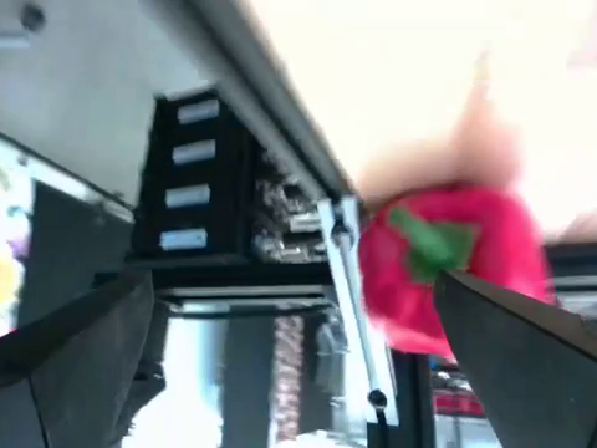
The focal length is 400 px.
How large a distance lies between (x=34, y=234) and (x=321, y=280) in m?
2.092

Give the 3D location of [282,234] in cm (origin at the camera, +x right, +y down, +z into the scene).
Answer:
(-1.3, 0.9, 33.0)

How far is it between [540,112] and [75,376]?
0.146 metres

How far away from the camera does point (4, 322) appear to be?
1.684 metres

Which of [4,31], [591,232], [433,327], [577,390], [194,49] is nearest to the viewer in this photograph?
[577,390]

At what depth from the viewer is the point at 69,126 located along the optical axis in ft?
5.276

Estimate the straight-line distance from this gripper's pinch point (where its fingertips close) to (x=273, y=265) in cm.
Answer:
21.3

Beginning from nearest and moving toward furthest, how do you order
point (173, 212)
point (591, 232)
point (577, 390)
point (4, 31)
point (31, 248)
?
point (577, 390), point (591, 232), point (173, 212), point (4, 31), point (31, 248)

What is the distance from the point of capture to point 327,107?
132mm

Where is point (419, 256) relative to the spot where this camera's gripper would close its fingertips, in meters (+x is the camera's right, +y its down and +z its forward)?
(0.045, -0.006, 0.052)

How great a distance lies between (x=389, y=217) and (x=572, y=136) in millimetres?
68

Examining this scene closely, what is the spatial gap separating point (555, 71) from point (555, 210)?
0.362 ft

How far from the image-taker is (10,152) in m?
1.779

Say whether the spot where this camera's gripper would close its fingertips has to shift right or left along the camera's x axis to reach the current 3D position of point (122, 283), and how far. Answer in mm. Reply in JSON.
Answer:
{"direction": "left", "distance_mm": 42}

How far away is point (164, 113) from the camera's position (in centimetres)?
39.3

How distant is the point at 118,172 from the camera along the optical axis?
207.1 centimetres

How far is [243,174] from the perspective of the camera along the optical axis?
339mm

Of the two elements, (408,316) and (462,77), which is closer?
(462,77)

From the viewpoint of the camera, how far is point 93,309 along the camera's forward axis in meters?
0.077

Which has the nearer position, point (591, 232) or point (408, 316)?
point (408, 316)

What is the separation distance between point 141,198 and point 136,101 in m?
1.222

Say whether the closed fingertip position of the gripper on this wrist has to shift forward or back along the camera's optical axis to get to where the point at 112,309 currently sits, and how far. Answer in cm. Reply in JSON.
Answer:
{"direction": "back", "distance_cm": 2.9}

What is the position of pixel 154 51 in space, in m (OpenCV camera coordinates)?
(-0.432, -0.518, 1.184)

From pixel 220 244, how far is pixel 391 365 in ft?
0.519

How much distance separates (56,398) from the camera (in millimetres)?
63

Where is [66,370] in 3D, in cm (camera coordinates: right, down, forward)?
(-3.9, 2.5, 6.5)

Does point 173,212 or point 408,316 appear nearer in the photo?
point 408,316
